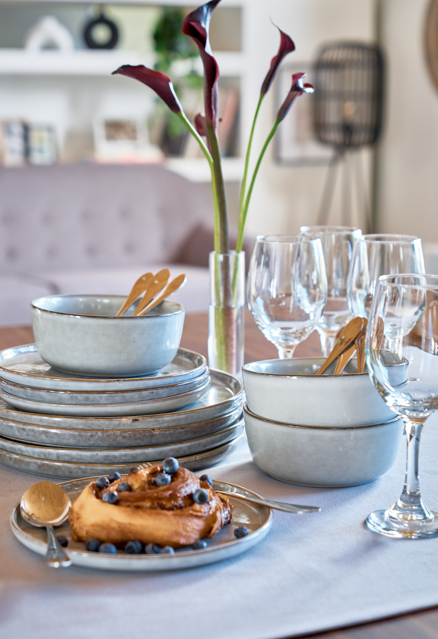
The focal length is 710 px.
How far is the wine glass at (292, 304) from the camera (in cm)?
84.8
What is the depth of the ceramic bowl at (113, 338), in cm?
71.1
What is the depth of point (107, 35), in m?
3.94
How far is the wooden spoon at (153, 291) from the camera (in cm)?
83.3
